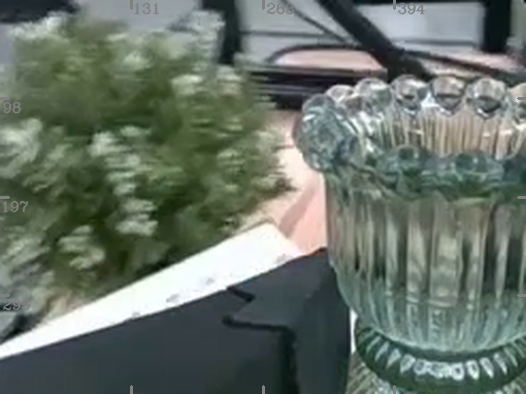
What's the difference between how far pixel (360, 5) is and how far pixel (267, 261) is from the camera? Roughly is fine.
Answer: ~27 in.
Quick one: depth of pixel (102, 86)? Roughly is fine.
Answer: ~14 in.
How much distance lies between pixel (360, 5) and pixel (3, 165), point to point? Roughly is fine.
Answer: ~28 in.
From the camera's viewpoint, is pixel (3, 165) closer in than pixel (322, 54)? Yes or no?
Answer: Yes.
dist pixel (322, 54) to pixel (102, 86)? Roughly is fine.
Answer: ~20 in.
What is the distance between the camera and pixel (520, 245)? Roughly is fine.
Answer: ~3 in.
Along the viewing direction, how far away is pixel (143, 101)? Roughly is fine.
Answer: ~14 in.
